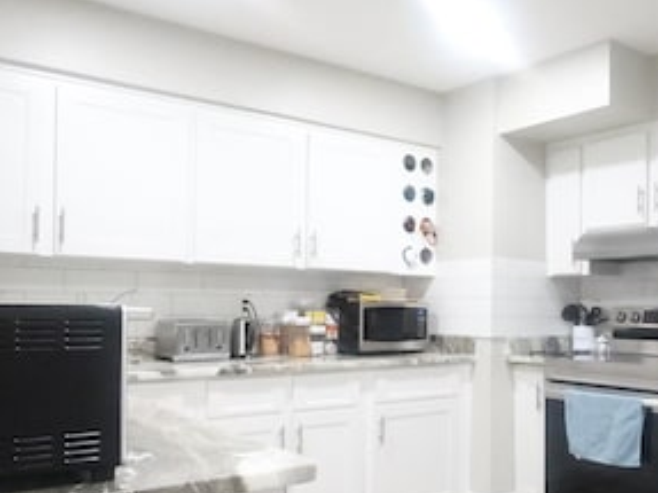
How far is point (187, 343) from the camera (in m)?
3.220
